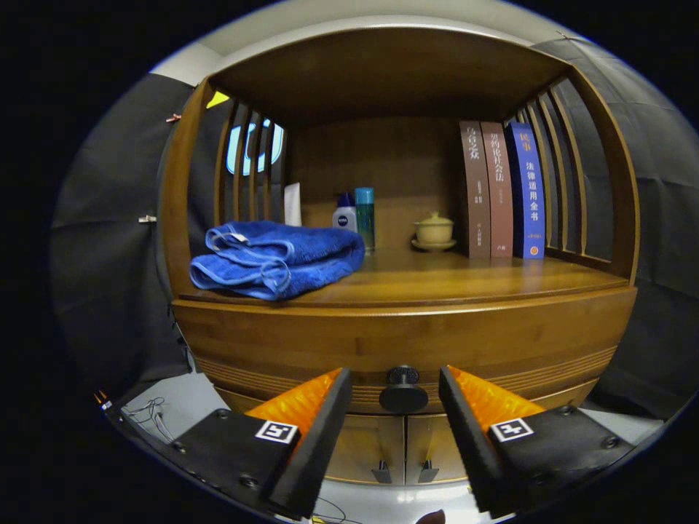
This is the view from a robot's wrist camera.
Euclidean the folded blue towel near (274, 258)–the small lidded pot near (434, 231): 28.4 cm.
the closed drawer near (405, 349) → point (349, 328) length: 4.7 cm.
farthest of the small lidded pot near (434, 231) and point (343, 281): The small lidded pot near (434, 231).
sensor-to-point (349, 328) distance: 17.3 cm.
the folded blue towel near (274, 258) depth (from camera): 23.3 cm.
